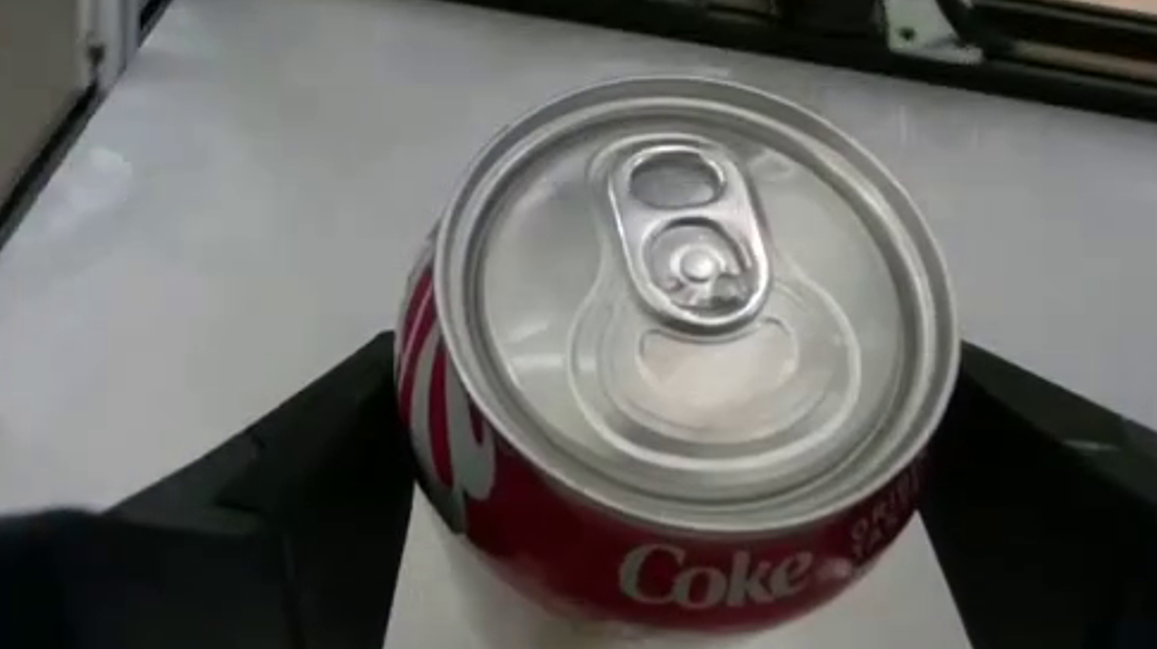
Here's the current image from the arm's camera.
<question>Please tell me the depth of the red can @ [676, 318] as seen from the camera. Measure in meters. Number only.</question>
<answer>0.084</answer>
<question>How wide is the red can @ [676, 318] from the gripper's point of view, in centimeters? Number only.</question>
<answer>5.9</answer>
